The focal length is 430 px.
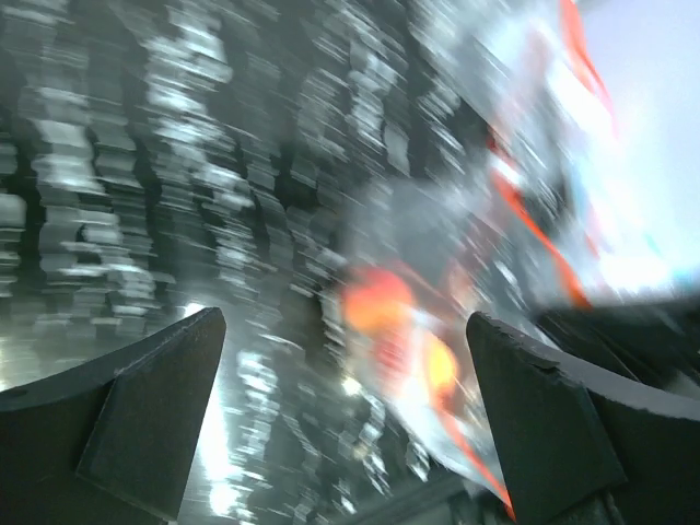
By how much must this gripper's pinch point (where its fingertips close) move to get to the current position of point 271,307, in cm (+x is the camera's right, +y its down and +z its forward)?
(-8.2, 2.4, 30.1)

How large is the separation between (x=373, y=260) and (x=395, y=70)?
0.815 feet

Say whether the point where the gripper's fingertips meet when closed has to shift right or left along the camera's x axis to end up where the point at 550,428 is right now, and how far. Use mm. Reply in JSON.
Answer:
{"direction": "right", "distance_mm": 45}

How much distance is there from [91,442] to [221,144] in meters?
0.399

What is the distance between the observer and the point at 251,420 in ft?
1.420

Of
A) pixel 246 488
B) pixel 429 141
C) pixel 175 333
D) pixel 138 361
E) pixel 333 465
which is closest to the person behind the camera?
pixel 138 361

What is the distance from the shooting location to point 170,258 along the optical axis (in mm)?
403

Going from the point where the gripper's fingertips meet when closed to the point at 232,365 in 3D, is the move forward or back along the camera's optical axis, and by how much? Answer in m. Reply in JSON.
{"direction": "forward", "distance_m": 0.277}

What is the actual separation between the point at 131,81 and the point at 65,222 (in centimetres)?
14.4

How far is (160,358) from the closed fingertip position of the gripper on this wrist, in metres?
0.065

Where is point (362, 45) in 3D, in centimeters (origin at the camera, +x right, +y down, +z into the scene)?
(1.4, -27.2, 52.2)

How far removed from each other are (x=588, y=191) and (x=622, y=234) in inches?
3.46

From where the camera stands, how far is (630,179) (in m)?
0.696

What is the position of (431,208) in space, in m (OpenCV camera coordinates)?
(0.105, -0.077, 0.562)

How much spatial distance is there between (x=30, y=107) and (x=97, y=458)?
0.395 m

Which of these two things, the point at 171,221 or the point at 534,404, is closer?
the point at 534,404

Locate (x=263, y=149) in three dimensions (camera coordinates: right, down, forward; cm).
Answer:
(-9.4, -12.5, 45.4)

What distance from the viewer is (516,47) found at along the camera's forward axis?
633 millimetres

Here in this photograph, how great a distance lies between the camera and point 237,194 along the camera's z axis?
0.438m

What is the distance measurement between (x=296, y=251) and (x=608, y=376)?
0.396 m

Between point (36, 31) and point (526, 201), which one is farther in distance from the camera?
point (526, 201)

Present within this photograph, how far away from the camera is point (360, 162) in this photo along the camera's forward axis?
512 mm

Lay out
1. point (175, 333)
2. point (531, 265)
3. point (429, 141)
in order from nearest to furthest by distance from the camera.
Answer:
point (175, 333), point (429, 141), point (531, 265)

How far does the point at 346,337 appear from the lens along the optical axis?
0.484 meters

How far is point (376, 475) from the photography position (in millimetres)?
502

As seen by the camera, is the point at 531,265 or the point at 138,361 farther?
the point at 531,265

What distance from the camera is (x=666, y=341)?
207 millimetres
